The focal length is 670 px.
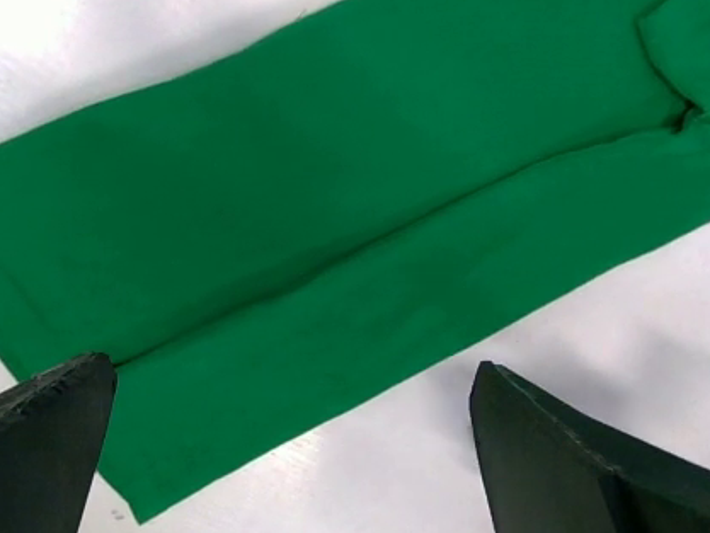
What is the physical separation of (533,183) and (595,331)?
12.8 centimetres

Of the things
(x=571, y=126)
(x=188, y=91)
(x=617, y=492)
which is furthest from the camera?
(x=571, y=126)

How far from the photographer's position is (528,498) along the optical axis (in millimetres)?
109

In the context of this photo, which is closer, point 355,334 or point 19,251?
point 19,251

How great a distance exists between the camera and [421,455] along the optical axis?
453 millimetres

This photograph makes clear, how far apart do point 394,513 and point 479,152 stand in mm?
257

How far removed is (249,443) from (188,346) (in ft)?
0.256

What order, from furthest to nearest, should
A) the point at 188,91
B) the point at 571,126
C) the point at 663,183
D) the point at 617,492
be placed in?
the point at 663,183 → the point at 571,126 → the point at 188,91 → the point at 617,492

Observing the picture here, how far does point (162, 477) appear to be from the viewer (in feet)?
1.276

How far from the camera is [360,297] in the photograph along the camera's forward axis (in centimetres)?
38.5

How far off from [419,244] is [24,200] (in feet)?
0.680

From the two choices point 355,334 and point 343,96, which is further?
point 355,334

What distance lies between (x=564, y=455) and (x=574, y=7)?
1.051 feet

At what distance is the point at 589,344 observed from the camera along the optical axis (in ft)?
1.510

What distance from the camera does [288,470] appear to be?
0.422 m

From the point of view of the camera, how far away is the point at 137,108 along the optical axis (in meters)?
0.310

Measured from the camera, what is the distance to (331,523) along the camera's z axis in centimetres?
45.2

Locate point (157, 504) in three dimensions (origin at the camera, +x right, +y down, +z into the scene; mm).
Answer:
(-121, 146, 396)

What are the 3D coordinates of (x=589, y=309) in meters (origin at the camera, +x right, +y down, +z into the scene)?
(0.154, 0.028, 0.448)

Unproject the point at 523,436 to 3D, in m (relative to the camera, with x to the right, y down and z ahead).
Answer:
(0.028, 0.029, 0.113)

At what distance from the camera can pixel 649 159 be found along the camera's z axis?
1.334 feet

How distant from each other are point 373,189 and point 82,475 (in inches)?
10.01

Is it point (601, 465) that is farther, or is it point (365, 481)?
point (365, 481)
